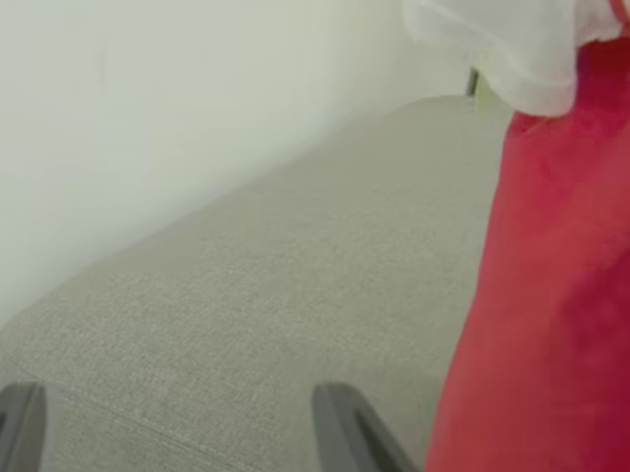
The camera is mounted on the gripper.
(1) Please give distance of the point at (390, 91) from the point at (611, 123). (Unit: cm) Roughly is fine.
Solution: About 116 centimetres, straight-line.
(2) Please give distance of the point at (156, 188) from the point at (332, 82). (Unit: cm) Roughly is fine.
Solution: About 44 centimetres, straight-line.
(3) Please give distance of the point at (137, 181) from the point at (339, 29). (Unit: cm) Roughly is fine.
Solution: About 48 centimetres, straight-line.
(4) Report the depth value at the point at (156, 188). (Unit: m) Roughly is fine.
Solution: About 0.77 metres from the camera.
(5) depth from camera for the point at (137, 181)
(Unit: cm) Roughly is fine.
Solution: Approximately 74 centimetres.
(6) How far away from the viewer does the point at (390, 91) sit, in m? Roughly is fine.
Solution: Around 1.37 metres.
